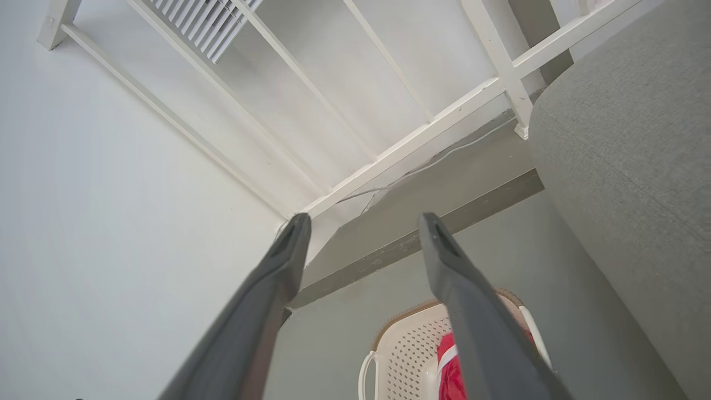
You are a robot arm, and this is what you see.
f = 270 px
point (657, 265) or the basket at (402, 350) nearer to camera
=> point (657, 265)
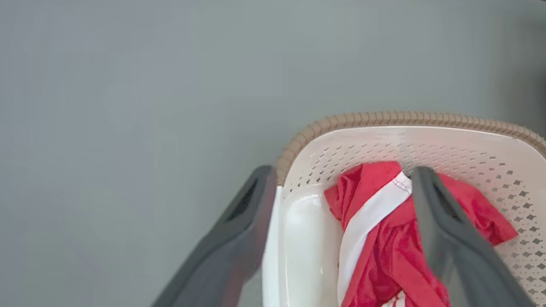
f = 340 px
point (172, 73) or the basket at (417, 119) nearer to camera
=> the basket at (417, 119)
